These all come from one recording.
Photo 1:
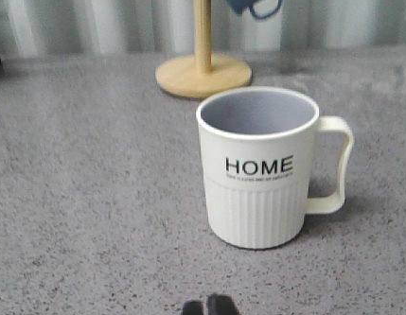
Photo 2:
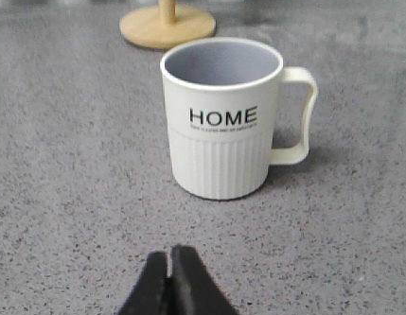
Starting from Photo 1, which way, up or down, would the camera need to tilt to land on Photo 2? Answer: down
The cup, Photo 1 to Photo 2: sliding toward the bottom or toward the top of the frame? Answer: toward the top
